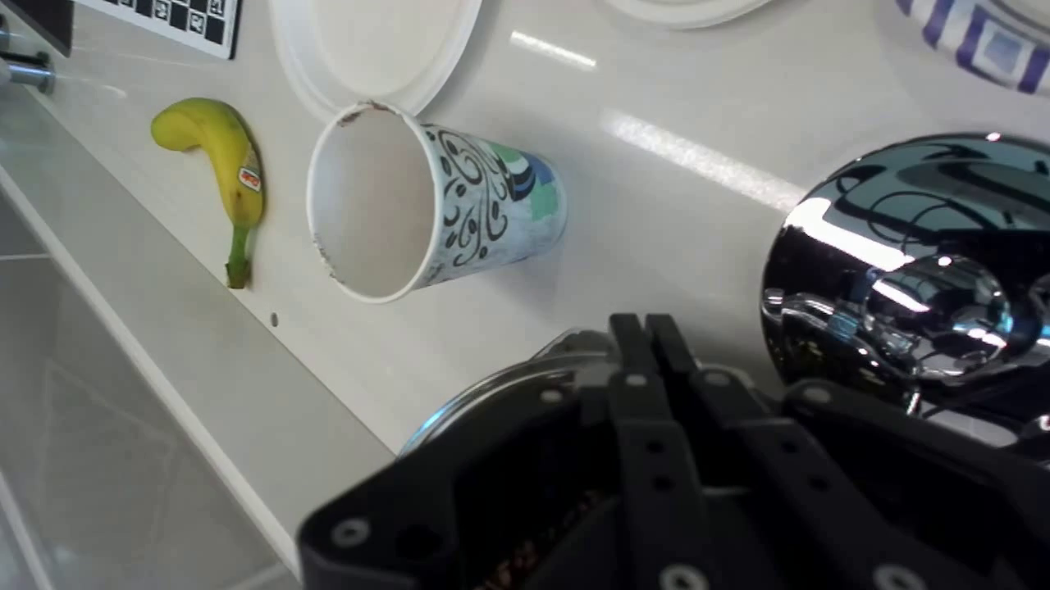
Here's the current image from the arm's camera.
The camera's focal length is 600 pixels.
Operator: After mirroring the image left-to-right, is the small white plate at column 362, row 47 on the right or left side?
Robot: right
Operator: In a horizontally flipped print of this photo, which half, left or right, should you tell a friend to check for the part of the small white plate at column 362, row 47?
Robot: right
